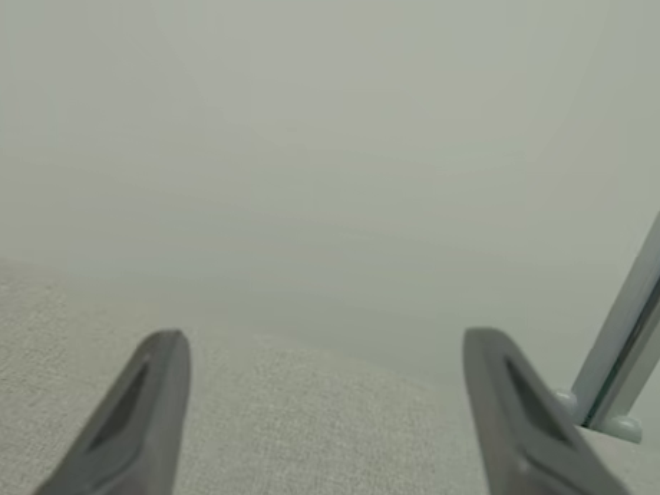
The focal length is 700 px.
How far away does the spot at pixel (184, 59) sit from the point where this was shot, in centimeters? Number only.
68.1
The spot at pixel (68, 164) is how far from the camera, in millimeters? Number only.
734
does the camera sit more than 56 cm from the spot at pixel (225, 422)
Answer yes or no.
no
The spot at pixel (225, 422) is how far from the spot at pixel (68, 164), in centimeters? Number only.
49.6
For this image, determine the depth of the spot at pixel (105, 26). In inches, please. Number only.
26.8
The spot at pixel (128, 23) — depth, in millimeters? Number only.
678
